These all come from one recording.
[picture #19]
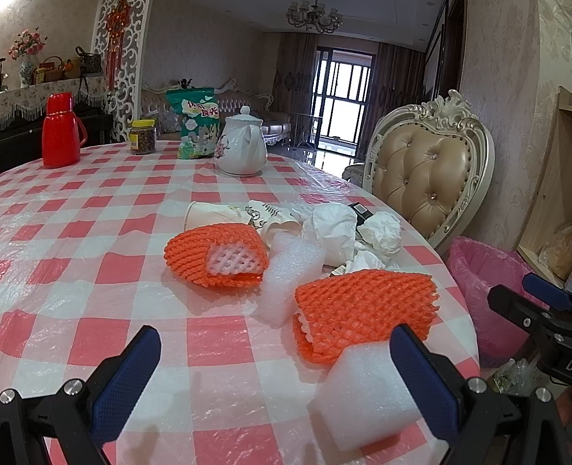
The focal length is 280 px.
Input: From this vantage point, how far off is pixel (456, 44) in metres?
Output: 1.619 metres
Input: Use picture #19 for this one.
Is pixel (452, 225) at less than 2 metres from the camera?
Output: Yep
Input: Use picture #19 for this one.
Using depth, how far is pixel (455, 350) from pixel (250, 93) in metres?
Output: 5.915 metres
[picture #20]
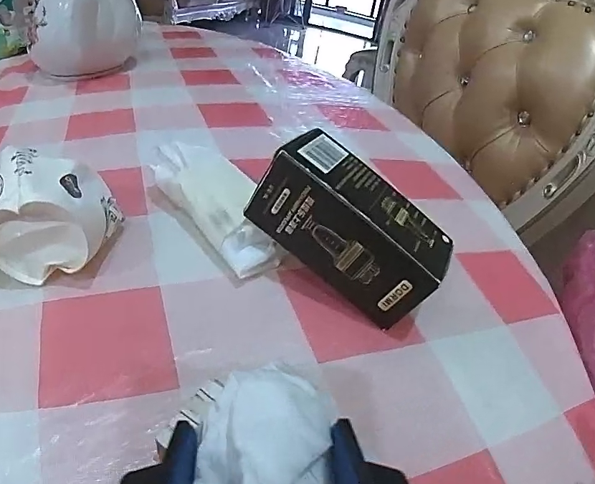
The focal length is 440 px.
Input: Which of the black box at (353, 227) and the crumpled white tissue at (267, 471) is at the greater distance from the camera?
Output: The black box
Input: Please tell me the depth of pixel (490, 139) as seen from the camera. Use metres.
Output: 0.583 metres
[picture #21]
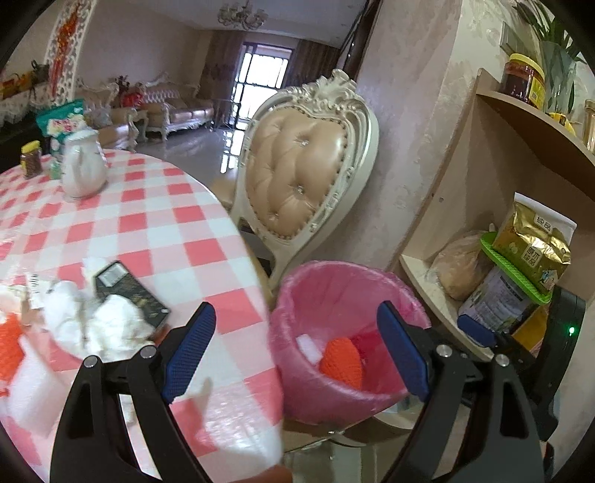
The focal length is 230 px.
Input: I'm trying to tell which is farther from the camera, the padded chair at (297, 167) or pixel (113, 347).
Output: The padded chair at (297, 167)
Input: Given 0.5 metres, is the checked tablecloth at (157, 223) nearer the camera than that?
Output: Yep
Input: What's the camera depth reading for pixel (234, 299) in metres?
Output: 0.278 metres
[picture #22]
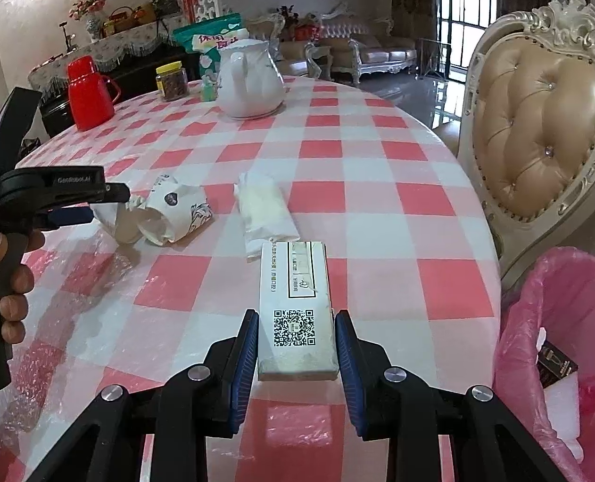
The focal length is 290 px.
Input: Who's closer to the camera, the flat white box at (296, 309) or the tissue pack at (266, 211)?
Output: The flat white box
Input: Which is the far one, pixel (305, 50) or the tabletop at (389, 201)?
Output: Pixel (305, 50)
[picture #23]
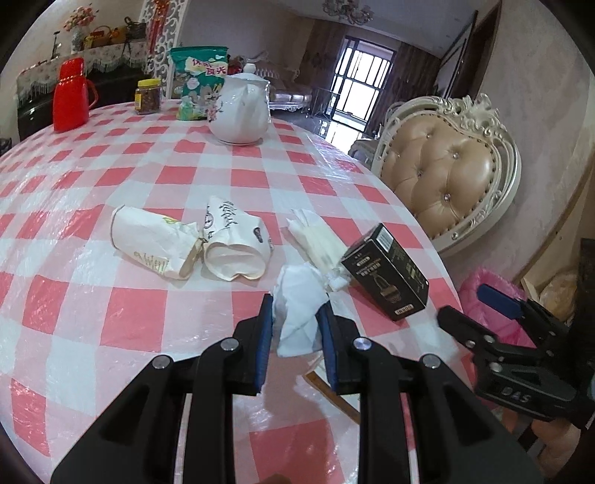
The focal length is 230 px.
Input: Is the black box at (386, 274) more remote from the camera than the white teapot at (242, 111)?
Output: Nope
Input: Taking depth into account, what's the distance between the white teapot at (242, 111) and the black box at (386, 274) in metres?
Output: 0.357 metres
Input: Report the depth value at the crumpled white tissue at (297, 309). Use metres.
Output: 0.109 metres
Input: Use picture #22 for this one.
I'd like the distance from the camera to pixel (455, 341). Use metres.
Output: 0.164 metres
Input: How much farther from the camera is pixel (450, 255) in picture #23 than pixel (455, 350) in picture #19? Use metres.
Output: 0.279 metres
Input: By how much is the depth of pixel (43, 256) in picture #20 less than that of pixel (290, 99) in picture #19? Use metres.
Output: 5.345 metres
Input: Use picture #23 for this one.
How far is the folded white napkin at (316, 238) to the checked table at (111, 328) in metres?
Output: 0.208 metres
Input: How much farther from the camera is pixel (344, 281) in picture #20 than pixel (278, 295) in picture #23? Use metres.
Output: 0.073 metres
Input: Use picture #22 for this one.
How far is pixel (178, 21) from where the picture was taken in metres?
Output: 1.995 metres
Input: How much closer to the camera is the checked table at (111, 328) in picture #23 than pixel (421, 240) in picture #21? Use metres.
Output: 0.283 metres
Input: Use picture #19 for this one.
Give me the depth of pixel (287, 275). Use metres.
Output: 0.240 metres
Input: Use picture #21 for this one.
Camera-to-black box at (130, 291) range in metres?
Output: 0.179 metres
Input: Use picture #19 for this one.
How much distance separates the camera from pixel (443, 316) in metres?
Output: 0.289 metres
